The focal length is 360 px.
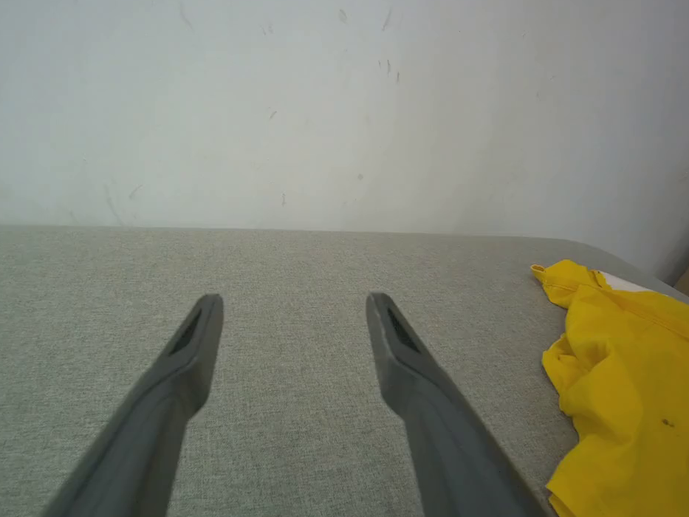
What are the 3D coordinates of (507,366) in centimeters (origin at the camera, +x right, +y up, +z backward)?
(12.4, -8.4, -29.3)

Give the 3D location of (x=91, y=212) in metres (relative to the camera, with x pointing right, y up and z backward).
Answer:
(-0.385, 0.069, -0.509)

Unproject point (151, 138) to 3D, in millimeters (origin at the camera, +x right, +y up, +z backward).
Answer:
(-272, 169, -481)

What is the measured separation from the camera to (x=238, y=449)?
0.192 metres

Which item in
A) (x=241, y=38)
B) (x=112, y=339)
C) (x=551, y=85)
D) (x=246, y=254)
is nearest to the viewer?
(x=112, y=339)

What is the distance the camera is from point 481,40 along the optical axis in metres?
0.544

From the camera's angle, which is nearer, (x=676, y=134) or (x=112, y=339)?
(x=112, y=339)

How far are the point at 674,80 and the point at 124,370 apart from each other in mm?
958

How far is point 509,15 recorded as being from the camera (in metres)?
0.536

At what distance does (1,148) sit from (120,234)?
0.821 ft

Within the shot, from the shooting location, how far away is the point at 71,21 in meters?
0.385

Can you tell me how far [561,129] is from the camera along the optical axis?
26.41 inches

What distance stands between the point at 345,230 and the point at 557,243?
340 mm

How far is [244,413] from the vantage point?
0.210 meters

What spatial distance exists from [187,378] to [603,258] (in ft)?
2.157

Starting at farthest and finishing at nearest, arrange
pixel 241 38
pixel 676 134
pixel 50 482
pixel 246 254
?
1. pixel 676 134
2. pixel 241 38
3. pixel 246 254
4. pixel 50 482

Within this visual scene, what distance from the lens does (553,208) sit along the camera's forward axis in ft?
2.526

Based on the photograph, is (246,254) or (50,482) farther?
(246,254)

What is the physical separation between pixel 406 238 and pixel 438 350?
8.82 inches

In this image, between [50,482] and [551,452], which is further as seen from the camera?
[551,452]

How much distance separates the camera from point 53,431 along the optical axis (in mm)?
175

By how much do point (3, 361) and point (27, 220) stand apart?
1.324 ft

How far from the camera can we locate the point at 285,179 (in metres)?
0.572
